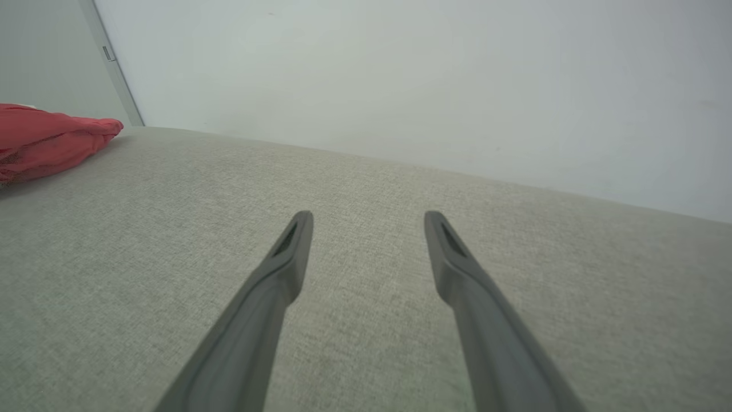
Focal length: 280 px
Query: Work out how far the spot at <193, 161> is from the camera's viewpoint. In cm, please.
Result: 32.2
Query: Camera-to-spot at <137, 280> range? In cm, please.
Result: 16.6
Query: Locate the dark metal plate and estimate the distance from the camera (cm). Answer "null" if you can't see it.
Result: null
